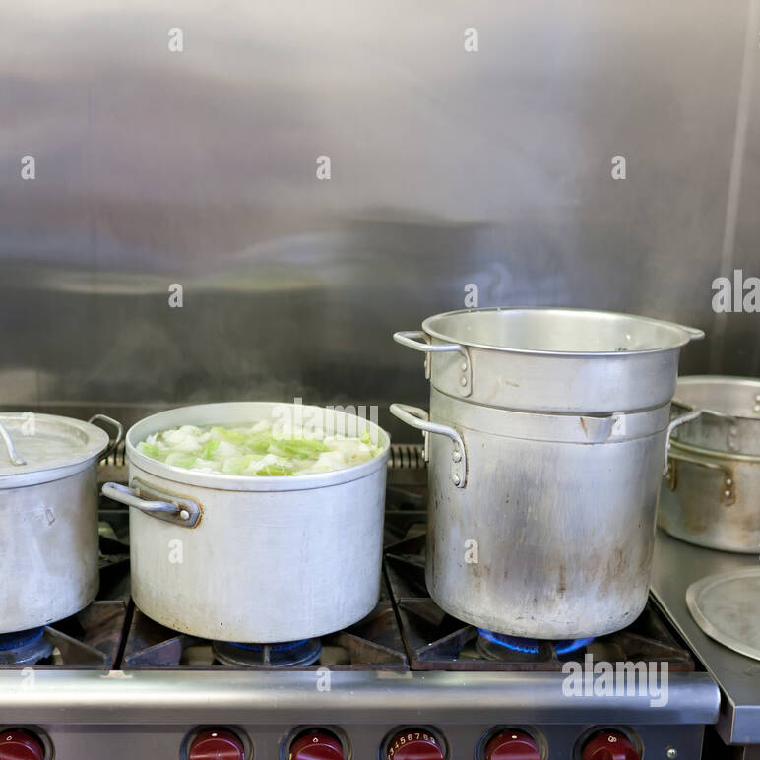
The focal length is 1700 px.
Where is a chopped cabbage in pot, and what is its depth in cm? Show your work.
Pixel: (257, 450)
Edges: (140, 447), (380, 450)
Apparent size = sqrt((380 - 140)**2 + (450 - 447)**2) = 240 px
Real size ~ 27.4 cm
Distance from the camera = focal length * real size / apparent size = 1700 * 27.4 / 240 = 194.1 cm
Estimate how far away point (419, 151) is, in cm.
231.2
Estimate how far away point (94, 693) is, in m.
1.79
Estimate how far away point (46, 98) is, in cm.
227.3
